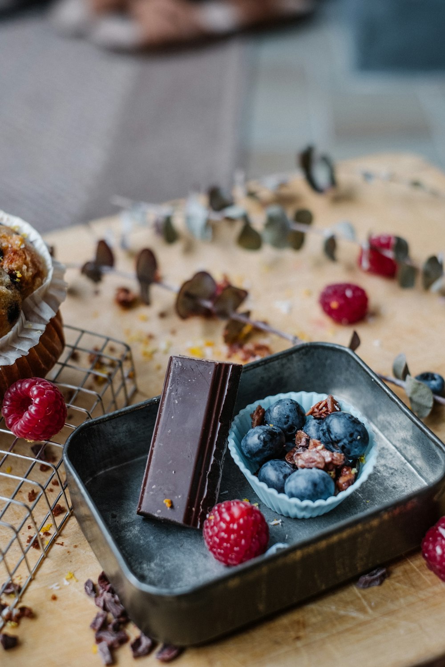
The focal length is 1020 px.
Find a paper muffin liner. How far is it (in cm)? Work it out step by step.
Pixel: (282, 498)
Opposite edges: (228, 434), (361, 484)
Size in the image = √((361 − 228)² + (484 − 434)²) = 142 px
Actual size ≈ 4.5 cm
Depth = focal length × actual size / size in the image = 1020 × 4.5 / 142 = 32.3 cm
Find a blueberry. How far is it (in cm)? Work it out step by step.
Pixel: (309, 484)
Opposite edges: (284, 484), (334, 484)
Size in the image = 334 − 284 = 50 px
Actual size ≈ 1.6 cm
Depth = focal length × actual size / size in the image = 1020 × 1.6 / 50 = 32.6 cm
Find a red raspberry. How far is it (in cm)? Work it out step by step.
Pixel: (235, 532)
Opposite edges: (205, 521), (267, 543)
Size in the image = √((267 − 205)² + (543 − 521)²) = 66 px
Actual size ≈ 2.0 cm
Depth = focal length × actual size / size in the image = 1020 × 2.0 / 66 = 30.9 cm
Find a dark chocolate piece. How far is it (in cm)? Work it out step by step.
Pixel: (189, 441)
Opposite edges: (172, 521), (208, 361)
Size in the image = √((208 − 172)² + (521 − 361)²) = 164 px
Actual size ≈ 5.2 cm
Depth = focal length × actual size / size in the image = 1020 × 5.2 / 164 = 32.3 cm
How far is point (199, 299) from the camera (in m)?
0.42
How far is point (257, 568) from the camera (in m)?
0.29
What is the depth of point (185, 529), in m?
0.33
